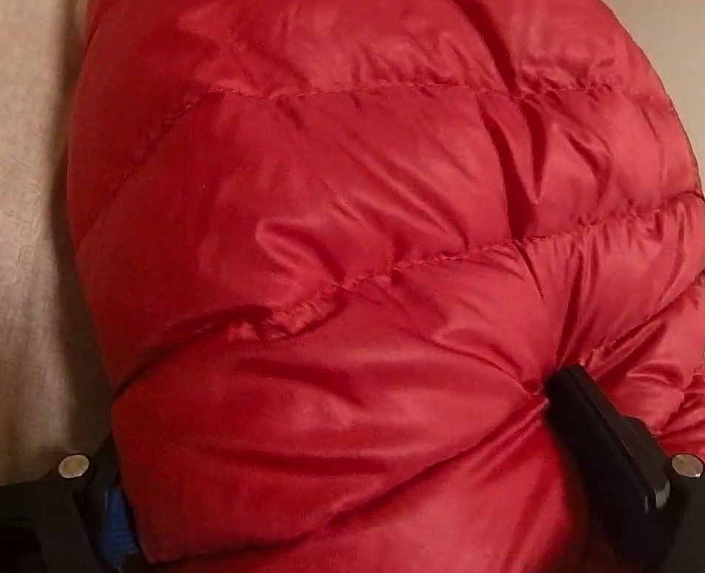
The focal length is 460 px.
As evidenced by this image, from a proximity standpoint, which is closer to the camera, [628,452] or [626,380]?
[628,452]

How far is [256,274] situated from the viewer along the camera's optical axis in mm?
62

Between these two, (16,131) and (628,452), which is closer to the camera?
(628,452)

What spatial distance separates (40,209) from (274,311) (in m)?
0.085

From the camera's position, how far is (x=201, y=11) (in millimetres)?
69

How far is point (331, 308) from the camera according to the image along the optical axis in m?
0.065

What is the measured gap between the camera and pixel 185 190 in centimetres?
6.6

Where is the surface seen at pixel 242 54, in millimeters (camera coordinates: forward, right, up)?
(68, -19, 38)

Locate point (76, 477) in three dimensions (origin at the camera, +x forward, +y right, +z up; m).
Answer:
(0.067, -0.050, -0.035)

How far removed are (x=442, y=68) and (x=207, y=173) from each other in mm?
47

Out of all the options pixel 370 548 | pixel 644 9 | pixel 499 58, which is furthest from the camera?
pixel 644 9

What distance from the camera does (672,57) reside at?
85.3 cm

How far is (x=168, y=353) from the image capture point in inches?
2.64

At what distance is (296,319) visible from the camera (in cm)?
6.3

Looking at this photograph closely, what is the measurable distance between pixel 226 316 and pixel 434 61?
59mm

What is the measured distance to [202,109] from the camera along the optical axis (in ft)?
0.217

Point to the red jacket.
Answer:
(385, 199)

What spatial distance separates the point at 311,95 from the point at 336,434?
0.052 m
